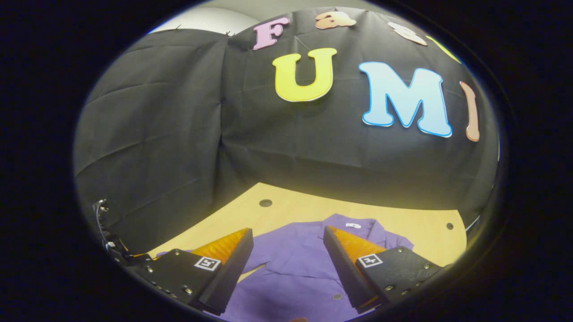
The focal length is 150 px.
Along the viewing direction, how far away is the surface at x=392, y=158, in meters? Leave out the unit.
0.419
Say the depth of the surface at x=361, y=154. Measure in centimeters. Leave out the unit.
48.1
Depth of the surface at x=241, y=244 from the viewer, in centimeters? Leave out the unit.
10.6
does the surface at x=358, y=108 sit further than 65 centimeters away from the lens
Nope.
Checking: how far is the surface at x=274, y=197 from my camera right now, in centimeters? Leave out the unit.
59.8
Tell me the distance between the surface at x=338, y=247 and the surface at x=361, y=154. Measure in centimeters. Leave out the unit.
46.3
